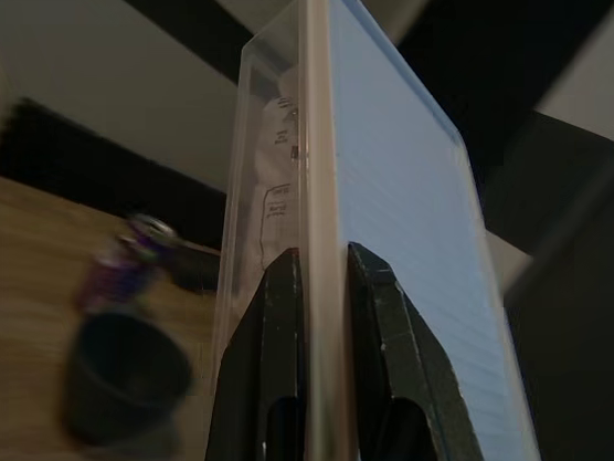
The spot at (366, 265) has a depth from the camera of 10 cm.
The distance separating the spot at (316, 195) and the spot at (281, 396) is roughly 6 cm.
Straight-line distance, the spot at (303, 263) to the spot at (378, 138): 9 cm.
